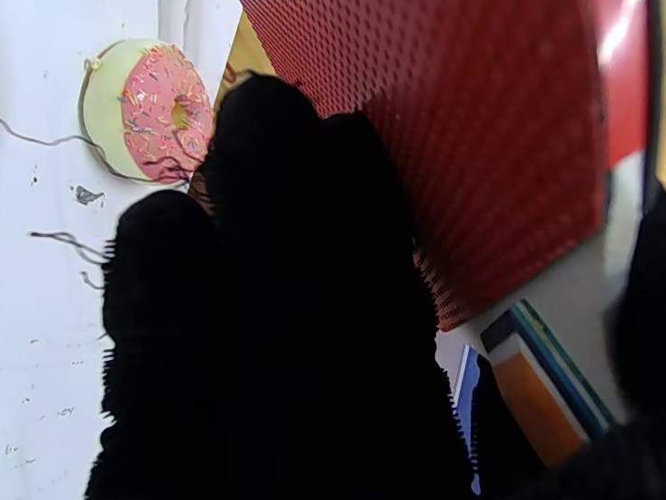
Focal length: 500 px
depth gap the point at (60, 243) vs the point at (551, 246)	23.3 cm
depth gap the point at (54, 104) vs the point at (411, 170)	17.7 cm
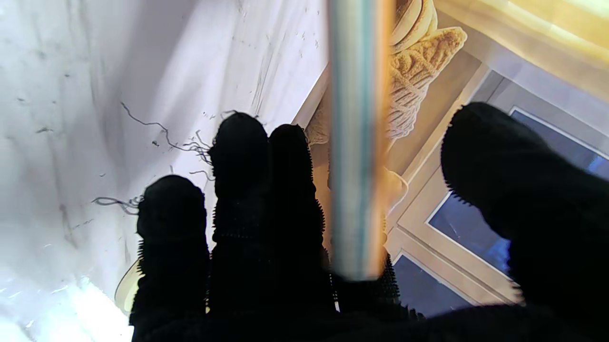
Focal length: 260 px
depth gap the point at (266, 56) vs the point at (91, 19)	12.2 cm
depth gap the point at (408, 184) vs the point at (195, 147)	22.4 cm
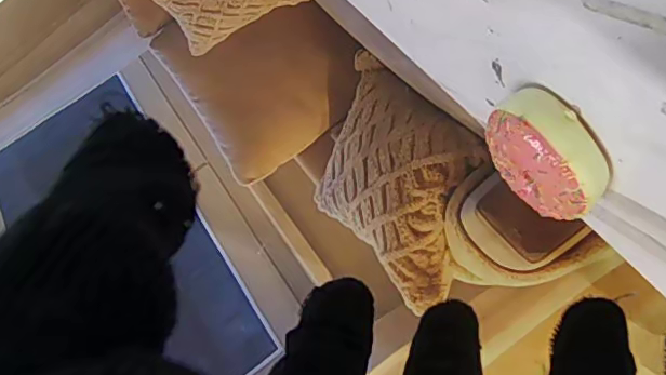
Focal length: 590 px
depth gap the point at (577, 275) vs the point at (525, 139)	18.0 cm
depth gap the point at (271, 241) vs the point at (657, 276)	23.5 cm
